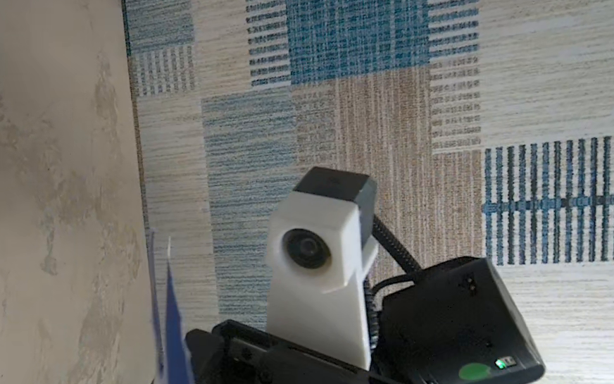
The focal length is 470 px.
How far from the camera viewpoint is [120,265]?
1.949 feet

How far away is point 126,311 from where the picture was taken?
0.603 metres

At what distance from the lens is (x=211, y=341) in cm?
22.4

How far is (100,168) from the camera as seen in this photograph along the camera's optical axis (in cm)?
55.2

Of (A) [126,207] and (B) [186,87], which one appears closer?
(A) [126,207]

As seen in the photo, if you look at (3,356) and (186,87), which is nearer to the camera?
(3,356)

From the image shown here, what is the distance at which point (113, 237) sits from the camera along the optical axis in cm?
58.0

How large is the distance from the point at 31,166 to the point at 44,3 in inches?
6.65

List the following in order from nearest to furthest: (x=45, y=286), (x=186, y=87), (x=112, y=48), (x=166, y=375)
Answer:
(x=166, y=375) → (x=45, y=286) → (x=112, y=48) → (x=186, y=87)

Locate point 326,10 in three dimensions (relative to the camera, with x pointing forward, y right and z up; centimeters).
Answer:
(76.9, 1.7, 25.0)

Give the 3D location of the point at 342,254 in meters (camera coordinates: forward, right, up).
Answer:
(0.200, 0.012, -0.023)

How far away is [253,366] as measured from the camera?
22.8 cm

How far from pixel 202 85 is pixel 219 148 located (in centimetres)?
9.9

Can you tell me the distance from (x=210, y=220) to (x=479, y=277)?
56.5 centimetres

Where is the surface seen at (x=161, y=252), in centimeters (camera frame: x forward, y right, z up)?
(78.7, -25.1, -9.7)

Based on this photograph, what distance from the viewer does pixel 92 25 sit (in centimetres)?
57.0

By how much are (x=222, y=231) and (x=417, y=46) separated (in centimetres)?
38.2

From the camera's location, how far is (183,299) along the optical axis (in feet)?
2.619

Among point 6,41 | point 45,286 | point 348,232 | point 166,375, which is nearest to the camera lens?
point 166,375

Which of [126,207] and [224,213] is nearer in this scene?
[126,207]

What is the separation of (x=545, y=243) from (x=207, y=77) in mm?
541

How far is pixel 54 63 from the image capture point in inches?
17.93

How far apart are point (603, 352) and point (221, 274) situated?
21.71 inches
